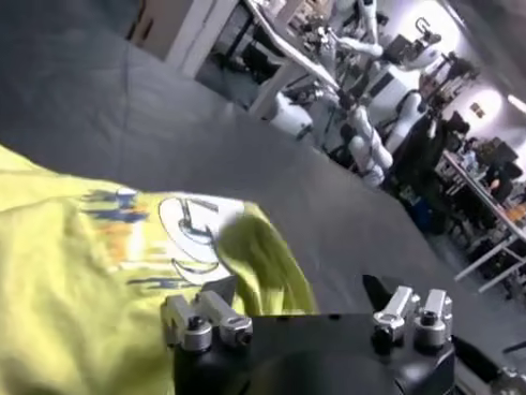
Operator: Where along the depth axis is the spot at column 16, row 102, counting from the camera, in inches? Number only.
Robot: 18.9
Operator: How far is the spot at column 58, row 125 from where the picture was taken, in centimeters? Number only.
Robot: 48.8
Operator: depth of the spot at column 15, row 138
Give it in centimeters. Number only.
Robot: 42.5
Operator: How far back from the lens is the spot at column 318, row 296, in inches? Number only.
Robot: 19.7
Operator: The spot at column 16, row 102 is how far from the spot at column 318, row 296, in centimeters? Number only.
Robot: 48.0
